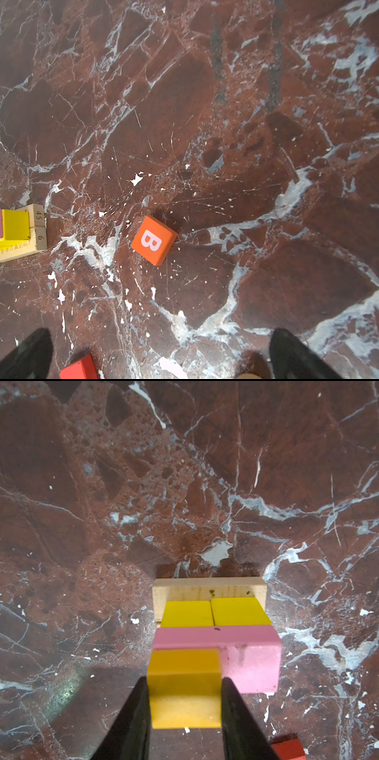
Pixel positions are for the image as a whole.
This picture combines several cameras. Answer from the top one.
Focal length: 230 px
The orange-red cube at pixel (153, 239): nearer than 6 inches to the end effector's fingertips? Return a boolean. True
